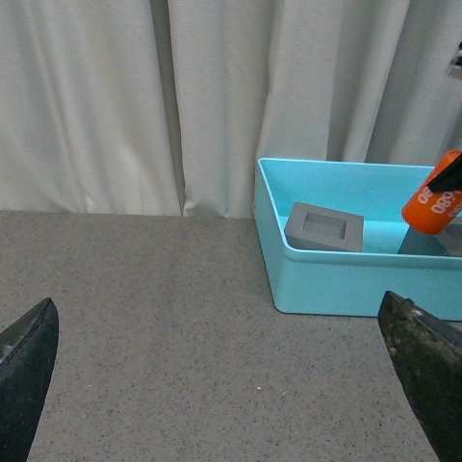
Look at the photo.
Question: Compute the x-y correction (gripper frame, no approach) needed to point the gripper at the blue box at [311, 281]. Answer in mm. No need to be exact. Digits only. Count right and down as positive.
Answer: [139, 190]

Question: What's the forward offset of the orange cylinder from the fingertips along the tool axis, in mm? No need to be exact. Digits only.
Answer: 300

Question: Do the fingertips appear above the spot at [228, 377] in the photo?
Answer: yes

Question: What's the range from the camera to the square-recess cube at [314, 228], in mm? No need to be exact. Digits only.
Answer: 484

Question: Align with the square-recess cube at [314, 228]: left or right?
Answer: right

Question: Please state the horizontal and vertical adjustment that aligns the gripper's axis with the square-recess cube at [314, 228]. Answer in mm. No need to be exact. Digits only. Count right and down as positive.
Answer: [163, 166]

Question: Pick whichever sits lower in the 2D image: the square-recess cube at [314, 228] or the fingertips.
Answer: the fingertips

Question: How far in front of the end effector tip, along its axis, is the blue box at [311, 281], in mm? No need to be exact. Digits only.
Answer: 266

